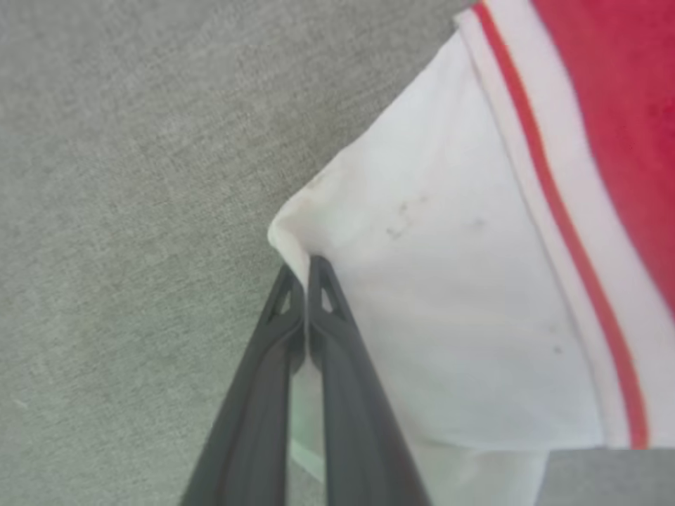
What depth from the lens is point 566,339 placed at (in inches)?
4.12

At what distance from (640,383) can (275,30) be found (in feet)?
0.508

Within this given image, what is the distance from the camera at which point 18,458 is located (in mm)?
132

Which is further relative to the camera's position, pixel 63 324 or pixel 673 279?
pixel 63 324

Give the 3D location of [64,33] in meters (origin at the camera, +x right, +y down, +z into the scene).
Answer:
(-0.095, -0.076, 0.108)

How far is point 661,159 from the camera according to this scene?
0.316 feet

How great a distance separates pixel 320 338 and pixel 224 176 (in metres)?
0.063

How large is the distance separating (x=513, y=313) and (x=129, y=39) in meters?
0.151

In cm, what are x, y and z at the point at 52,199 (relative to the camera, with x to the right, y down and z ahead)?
(-10.1, -1.9, 11.5)

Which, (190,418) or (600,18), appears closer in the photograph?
(600,18)

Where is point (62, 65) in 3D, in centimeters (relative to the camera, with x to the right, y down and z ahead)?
(-9.5, -6.5, 10.9)

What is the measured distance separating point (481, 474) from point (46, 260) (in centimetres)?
16.8

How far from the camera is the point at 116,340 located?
0.391ft

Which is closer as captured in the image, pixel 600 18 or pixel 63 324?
pixel 600 18

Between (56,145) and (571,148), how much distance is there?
6.55 inches

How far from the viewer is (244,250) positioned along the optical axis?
0.111 m

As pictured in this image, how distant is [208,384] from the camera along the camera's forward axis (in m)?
0.118

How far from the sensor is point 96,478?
0.129 metres

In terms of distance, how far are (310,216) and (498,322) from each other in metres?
0.065

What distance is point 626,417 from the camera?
0.107 m

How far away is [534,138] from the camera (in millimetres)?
99
